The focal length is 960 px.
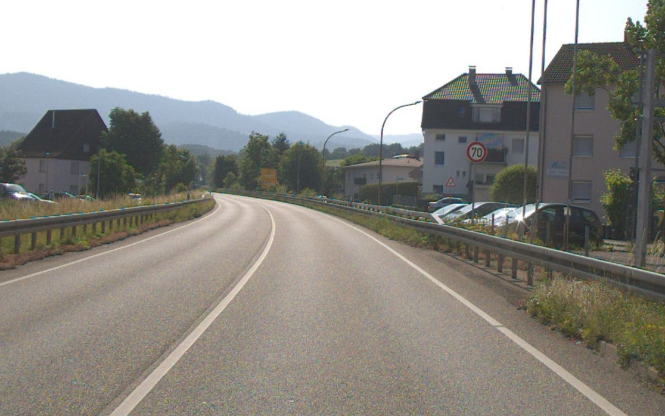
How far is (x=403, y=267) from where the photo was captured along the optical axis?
65.6ft

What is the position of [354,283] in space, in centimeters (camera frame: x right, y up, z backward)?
(39, -123, -1651)

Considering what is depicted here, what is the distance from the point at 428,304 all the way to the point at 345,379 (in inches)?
218

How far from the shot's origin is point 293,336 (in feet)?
33.6

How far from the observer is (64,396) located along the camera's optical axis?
7213 millimetres

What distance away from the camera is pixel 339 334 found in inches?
411

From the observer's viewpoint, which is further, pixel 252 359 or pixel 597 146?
pixel 597 146

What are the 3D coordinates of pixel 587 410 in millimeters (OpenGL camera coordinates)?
(1826, -1388, -6873)

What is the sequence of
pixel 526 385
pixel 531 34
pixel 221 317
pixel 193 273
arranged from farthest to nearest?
pixel 531 34 → pixel 193 273 → pixel 221 317 → pixel 526 385

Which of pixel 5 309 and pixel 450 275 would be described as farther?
pixel 450 275

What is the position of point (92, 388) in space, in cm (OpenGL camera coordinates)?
(-185, -132, -752)

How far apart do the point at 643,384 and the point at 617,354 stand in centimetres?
129

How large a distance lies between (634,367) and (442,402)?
2328 mm

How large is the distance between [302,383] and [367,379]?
0.61 m

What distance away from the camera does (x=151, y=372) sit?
8230mm

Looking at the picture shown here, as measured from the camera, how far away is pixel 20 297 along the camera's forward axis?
13.9m

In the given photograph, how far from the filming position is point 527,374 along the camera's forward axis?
321 inches

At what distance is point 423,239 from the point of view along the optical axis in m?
28.3

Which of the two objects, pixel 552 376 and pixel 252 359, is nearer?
pixel 552 376

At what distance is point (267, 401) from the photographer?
7.04m

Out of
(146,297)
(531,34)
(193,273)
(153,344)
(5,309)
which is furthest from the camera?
(531,34)

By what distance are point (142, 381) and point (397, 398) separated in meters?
2.15

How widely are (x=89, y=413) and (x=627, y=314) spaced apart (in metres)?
5.64
